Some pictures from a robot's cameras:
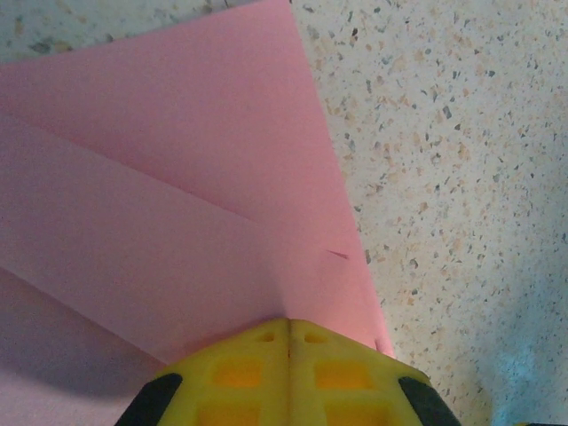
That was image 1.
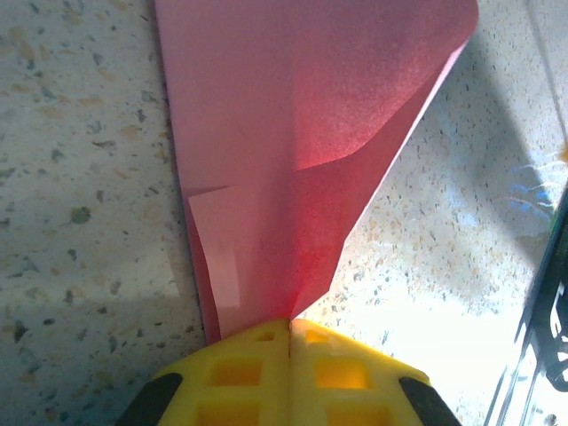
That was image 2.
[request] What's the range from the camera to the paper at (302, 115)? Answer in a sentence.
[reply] The photo places the paper at (302, 115) at a depth of 10.5 cm.
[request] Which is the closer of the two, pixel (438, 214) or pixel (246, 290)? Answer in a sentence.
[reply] Looking at pixel (438, 214) and pixel (246, 290), what sits nearer the lens is pixel (246, 290).
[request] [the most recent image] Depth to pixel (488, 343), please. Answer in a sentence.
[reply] Pixel (488, 343) lies at roughly 19.1 cm from the camera.
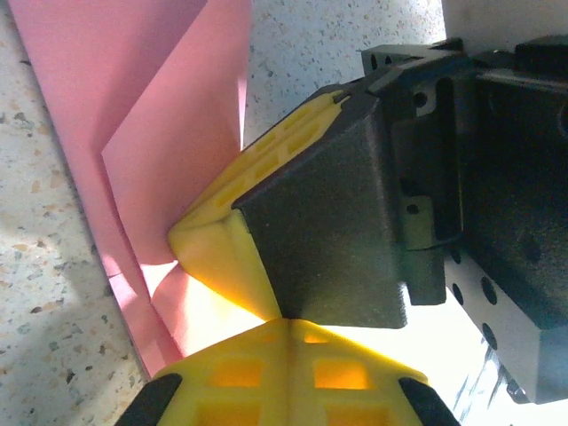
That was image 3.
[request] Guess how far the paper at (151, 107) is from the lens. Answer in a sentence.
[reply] In camera coordinates, the paper at (151, 107) has a depth of 10.6 cm.
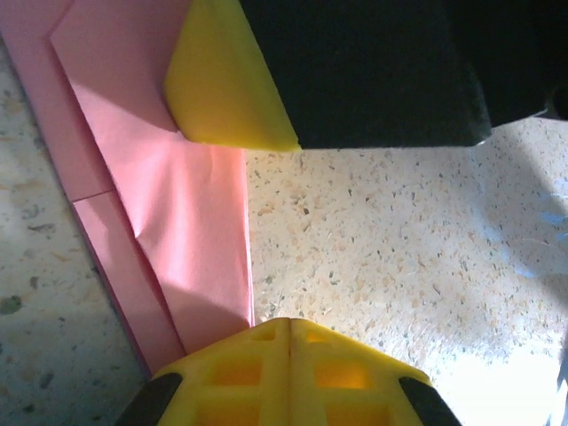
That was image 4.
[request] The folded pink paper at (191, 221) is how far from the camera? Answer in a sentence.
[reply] From where the picture was taken, the folded pink paper at (191, 221) is about 8.7 cm away.
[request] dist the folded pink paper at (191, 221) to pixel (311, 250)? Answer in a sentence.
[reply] The estimated distance from pixel (311, 250) to the folded pink paper at (191, 221) is 4.1 cm.
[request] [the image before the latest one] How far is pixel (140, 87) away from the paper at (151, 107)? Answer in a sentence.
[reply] Measured point to point, pixel (140, 87) and the paper at (151, 107) are 0.6 cm apart.
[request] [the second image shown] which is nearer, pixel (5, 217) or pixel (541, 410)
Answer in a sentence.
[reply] Looking at pixel (5, 217) and pixel (541, 410), what sits nearer the lens is pixel (5, 217).
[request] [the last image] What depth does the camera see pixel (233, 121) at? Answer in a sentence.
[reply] Relative to the camera, pixel (233, 121) sits at a depth of 7.0 cm.
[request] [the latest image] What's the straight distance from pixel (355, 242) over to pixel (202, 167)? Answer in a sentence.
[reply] A straight line from pixel (355, 242) to pixel (202, 167) would be 6.0 cm long.
